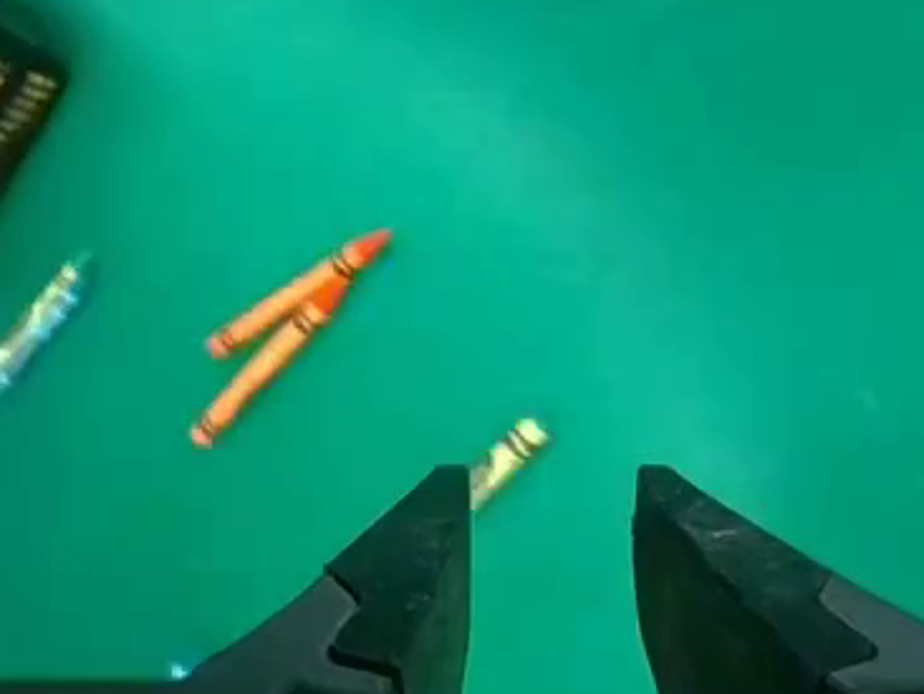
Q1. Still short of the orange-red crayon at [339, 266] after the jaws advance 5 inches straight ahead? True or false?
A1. true

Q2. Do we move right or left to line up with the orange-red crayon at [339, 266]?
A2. left

